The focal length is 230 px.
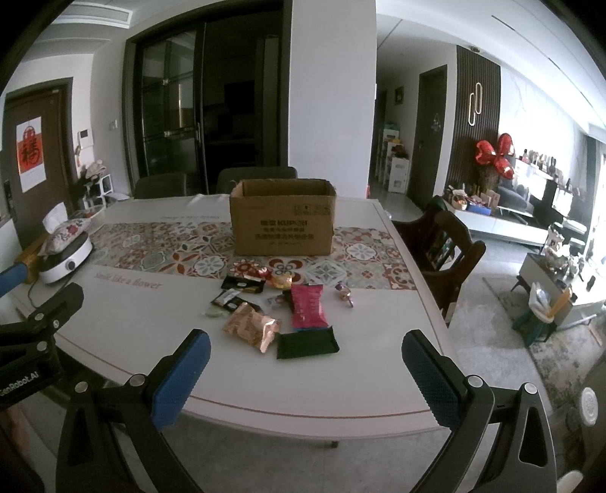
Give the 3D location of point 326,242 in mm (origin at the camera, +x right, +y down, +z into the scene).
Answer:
(46, -43, 532)

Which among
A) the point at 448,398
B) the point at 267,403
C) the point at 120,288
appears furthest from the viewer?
the point at 120,288

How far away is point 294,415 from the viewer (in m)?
0.248

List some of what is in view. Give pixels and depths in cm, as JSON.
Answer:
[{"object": "table", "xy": [341, 394], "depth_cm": 27.3}, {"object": "patterned runner", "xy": [152, 250], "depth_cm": 56.4}]

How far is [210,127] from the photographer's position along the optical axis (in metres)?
1.551

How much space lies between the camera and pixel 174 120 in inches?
58.63

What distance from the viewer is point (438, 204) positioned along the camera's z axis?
0.749 metres

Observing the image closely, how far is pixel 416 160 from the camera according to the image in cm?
303.3

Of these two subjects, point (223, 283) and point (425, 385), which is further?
point (223, 283)

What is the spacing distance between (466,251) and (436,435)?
2.729ft

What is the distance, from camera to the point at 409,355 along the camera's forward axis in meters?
0.096

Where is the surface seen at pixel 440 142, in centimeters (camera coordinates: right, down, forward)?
(167.5, -149.0, 229.1)

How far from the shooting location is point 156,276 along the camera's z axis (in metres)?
0.470

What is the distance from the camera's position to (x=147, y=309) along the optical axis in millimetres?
380

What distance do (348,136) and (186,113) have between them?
1329mm

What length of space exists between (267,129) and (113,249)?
1417 mm

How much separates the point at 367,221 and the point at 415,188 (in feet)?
9.713

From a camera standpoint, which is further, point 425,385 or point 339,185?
point 339,185
